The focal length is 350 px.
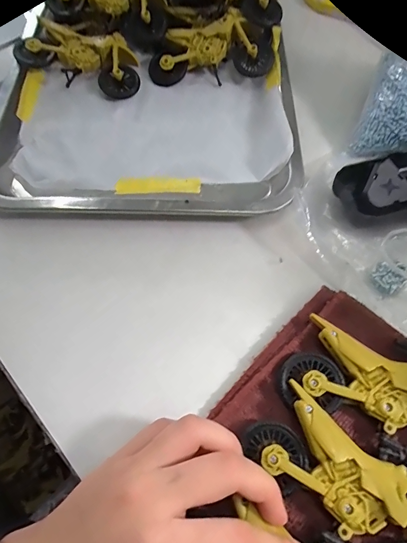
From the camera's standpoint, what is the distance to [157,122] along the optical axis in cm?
33.5

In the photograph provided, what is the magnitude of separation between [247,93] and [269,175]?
0.352 feet

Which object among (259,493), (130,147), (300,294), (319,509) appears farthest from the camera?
(130,147)

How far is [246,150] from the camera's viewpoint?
31.9 cm

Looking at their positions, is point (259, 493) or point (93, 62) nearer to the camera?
point (259, 493)

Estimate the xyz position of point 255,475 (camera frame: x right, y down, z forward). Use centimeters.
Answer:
(2.5, 9.8, 17.0)

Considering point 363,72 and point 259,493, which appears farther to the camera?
point 363,72

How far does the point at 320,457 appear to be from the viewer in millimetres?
188

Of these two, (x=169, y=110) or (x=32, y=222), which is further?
(x=169, y=110)

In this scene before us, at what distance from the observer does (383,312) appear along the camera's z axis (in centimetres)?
24.9

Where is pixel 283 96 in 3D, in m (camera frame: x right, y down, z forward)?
(0.073, -0.160, 0.324)

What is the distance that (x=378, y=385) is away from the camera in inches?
8.21

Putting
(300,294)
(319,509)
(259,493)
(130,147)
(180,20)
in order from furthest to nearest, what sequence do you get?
(180,20) > (130,147) > (300,294) > (319,509) > (259,493)

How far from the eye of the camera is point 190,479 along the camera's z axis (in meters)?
0.161

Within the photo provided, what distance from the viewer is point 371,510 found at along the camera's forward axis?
0.180m

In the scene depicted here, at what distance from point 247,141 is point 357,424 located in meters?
0.242

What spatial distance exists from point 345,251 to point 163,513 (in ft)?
0.684

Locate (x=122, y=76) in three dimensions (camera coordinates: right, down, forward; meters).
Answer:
(-0.078, -0.189, 0.344)

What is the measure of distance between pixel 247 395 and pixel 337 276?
0.352 feet

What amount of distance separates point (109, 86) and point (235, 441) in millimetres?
332

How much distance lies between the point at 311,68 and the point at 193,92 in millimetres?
118

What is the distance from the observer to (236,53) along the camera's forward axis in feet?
1.139

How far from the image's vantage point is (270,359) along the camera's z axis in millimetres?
227
